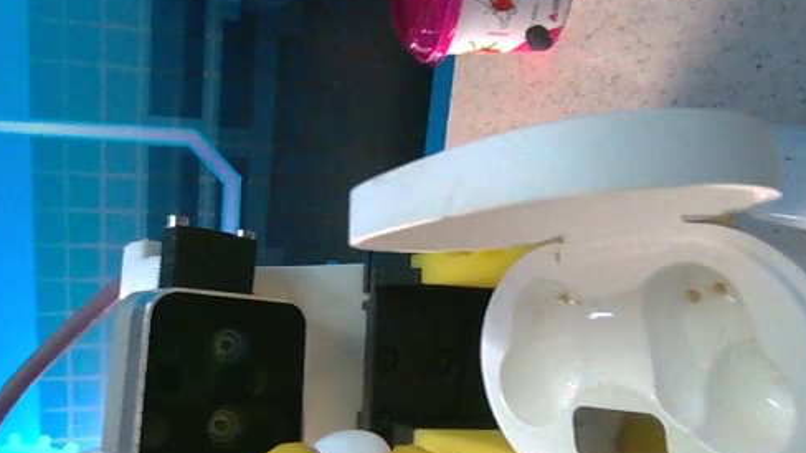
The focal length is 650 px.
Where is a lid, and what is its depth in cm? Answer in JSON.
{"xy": [605, 172], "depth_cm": 6.5}
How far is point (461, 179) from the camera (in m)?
0.073
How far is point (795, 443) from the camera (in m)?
0.074
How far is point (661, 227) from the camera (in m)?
0.089
